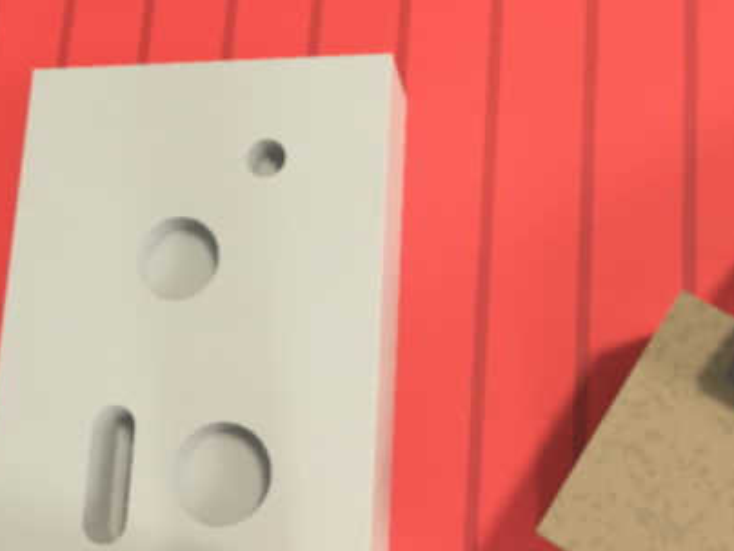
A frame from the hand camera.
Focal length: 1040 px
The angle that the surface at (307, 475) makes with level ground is 0°.
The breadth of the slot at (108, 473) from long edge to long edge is 1.5 cm.
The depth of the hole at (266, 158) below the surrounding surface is 1.4 cm.
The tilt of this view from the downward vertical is 18°.
